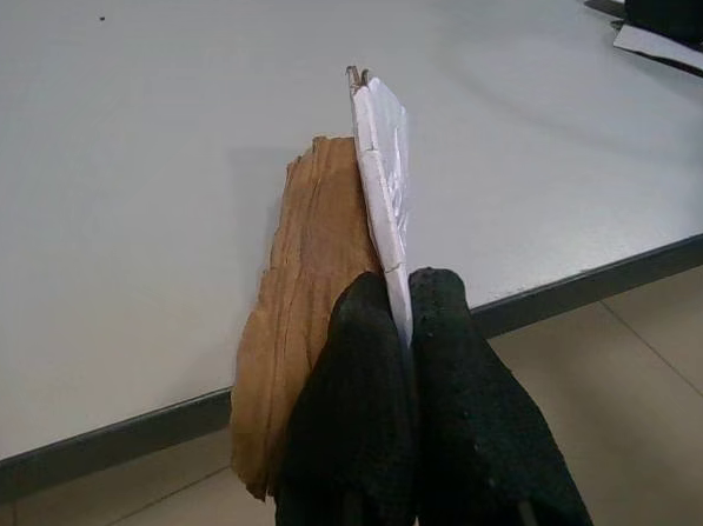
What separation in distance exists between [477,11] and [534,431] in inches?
8.75

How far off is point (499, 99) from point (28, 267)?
0.539 feet

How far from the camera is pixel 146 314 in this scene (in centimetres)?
11.9

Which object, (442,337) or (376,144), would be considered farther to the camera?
(376,144)

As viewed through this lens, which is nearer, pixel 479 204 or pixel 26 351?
pixel 26 351

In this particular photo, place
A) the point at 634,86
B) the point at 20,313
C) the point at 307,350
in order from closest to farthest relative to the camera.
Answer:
1. the point at 307,350
2. the point at 20,313
3. the point at 634,86

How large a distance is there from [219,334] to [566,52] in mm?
186

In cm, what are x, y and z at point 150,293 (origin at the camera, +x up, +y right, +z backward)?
(-0.8, -5.2, -12.3)

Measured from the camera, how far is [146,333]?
0.116 meters

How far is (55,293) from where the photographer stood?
0.123 metres

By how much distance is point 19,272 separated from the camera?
128mm

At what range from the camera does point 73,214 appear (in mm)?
140

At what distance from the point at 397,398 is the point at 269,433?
0.032 m

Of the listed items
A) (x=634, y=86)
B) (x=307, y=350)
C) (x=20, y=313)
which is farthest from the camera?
(x=634, y=86)

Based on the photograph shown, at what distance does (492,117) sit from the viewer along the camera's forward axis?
17.4cm

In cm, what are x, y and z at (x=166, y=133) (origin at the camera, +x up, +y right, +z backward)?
(4.4, -6.3, -16.4)

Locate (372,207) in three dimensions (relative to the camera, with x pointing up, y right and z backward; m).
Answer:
(0.011, 0.004, -0.099)

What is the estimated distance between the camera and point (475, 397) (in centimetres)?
6.1

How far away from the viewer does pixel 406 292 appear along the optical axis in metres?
0.087

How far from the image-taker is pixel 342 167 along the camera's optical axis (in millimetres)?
122

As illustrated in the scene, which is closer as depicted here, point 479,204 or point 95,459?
point 95,459

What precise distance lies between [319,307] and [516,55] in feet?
0.520

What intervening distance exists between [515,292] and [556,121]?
7.7cm
